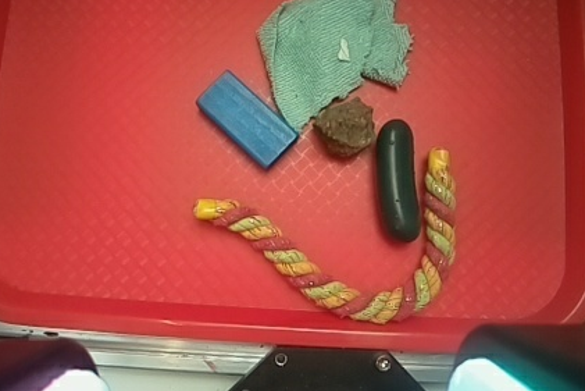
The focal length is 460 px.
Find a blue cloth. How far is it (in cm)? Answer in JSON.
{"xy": [327, 48], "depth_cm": 28.9}
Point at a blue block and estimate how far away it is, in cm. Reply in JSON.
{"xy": [248, 118], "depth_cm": 28.5}
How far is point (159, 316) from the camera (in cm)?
27.4
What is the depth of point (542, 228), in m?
0.286
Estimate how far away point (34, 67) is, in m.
0.303
